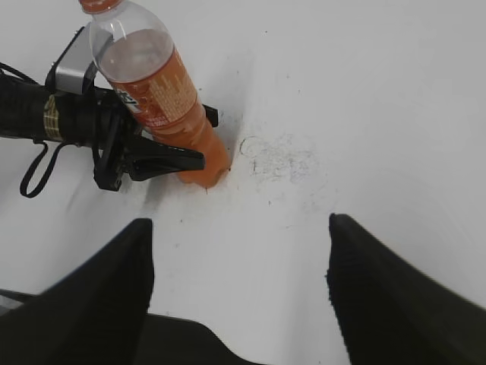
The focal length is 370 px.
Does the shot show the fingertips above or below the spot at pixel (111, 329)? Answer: above
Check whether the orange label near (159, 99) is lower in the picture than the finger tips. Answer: no
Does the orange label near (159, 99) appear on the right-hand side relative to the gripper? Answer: no
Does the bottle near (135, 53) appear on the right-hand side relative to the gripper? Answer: no
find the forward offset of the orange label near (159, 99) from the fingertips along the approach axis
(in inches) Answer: 7.0
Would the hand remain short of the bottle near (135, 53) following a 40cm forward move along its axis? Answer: no
